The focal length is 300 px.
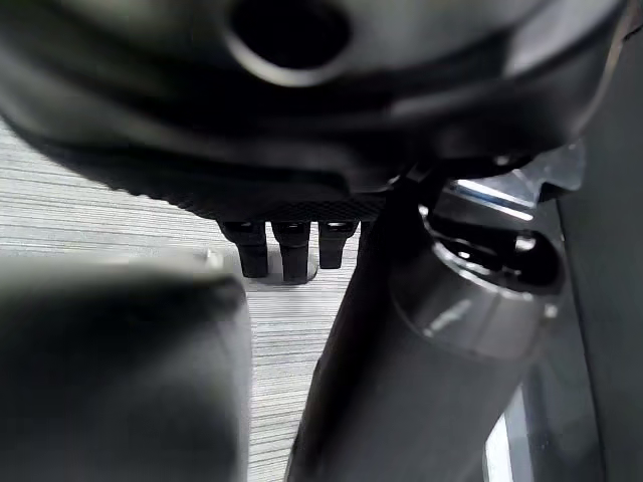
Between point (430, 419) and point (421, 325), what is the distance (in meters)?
0.024

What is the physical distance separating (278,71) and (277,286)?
52.8 cm

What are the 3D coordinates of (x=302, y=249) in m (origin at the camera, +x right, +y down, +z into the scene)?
(-0.018, -0.001, 0.165)

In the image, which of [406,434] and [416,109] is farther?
[406,434]

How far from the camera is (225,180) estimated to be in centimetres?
6.5

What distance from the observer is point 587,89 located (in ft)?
0.167

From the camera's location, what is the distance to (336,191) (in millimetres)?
70

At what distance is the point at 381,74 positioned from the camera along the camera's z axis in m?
0.050

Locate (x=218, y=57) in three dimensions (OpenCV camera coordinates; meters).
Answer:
(-0.018, -0.030, 0.047)

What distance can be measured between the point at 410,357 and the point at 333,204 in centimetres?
4.2

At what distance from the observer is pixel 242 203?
77 millimetres

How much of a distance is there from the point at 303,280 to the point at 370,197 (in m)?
0.134

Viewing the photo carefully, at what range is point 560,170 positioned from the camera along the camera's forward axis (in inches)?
2.57

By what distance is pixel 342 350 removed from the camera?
0.280 feet

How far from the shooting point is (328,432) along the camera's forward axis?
91mm

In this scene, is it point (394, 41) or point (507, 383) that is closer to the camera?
point (394, 41)

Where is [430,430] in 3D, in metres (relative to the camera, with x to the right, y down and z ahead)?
(0.022, 0.042, 0.072)

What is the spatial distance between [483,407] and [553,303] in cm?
2.7

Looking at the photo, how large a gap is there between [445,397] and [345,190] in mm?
52

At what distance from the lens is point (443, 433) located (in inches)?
2.82

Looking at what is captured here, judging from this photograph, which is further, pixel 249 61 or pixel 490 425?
pixel 490 425
